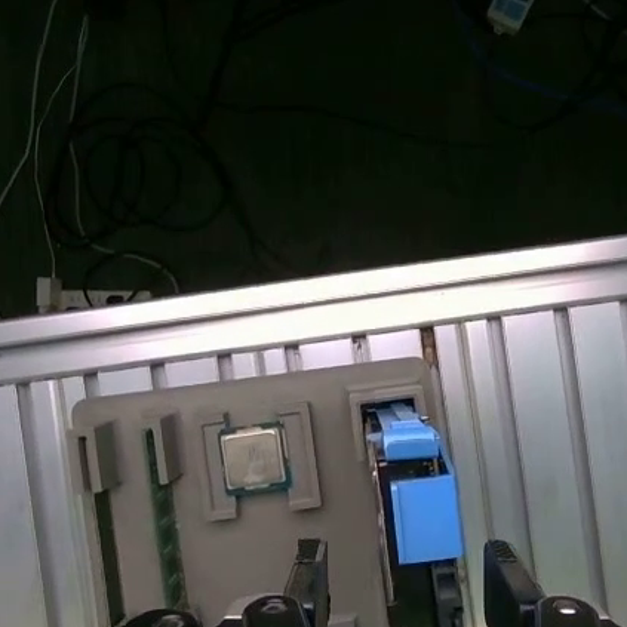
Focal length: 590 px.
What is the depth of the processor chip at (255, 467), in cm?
33.2
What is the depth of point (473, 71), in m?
1.18
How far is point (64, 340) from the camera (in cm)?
34.2
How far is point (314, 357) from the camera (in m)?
0.34
